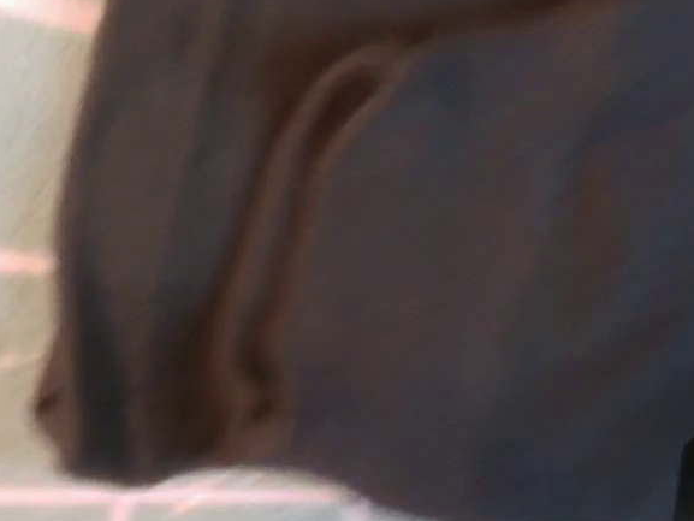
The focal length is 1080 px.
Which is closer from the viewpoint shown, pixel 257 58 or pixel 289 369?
pixel 257 58

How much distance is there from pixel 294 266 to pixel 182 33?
47 millimetres

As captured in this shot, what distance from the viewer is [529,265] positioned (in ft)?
0.687

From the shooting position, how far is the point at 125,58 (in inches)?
6.26

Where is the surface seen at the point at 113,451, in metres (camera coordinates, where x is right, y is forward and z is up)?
(-0.039, 0.183, -0.032)

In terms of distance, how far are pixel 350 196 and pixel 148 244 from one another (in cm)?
3.7

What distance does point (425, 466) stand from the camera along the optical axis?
0.714 ft

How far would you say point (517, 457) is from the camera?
22.7 centimetres

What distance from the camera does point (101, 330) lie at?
0.571 ft

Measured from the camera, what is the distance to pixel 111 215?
0.549 ft

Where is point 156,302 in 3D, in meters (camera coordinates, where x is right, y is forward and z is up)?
(-0.031, 0.177, -0.007)

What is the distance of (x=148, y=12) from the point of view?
0.158m

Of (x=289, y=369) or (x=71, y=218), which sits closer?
(x=71, y=218)

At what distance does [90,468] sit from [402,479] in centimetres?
6.5

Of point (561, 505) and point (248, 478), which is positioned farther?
point (561, 505)

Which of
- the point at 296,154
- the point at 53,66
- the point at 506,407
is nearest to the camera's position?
the point at 53,66

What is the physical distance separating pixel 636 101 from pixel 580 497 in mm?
90

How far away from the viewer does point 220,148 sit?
17.2 centimetres

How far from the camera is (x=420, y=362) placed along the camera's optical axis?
8.21 inches

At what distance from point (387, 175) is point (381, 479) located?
0.063 meters

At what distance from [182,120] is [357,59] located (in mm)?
31

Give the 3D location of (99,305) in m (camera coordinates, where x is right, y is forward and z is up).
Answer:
(-0.039, 0.172, -0.007)

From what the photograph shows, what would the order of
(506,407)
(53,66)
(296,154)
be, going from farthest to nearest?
(506,407) → (296,154) → (53,66)
